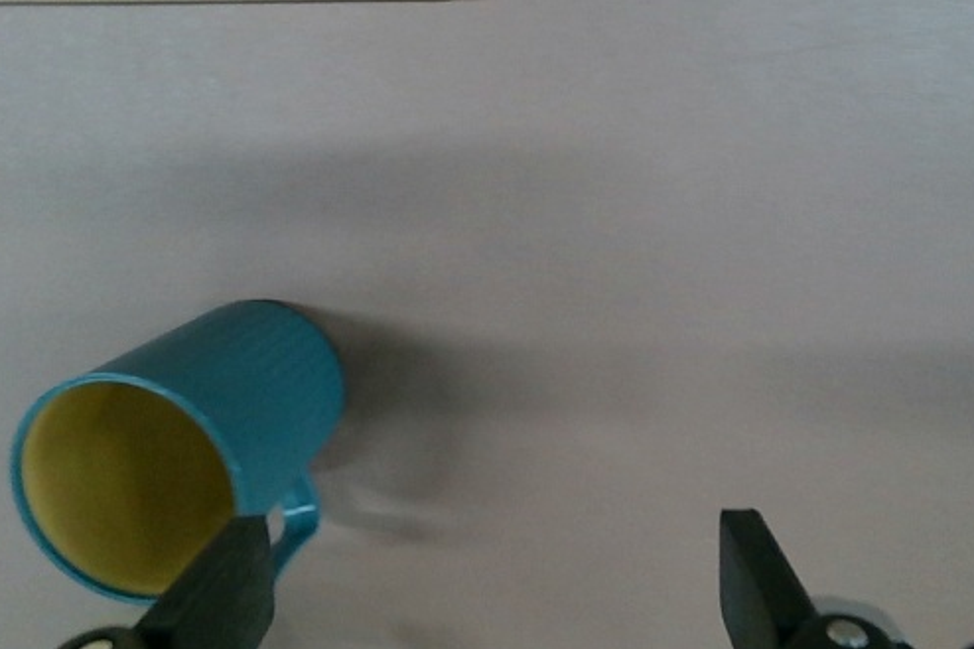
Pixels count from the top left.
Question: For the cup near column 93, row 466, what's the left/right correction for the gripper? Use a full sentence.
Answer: The arm's lateral step to align the jaws with the cup near column 93, row 466 is 15.4 centimeters to the left.

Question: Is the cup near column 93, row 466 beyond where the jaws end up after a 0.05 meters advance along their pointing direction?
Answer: yes

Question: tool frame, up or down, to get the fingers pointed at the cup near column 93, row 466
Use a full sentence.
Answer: In the tool frame, the vertical direction toward the cup near column 93, row 466 is down.

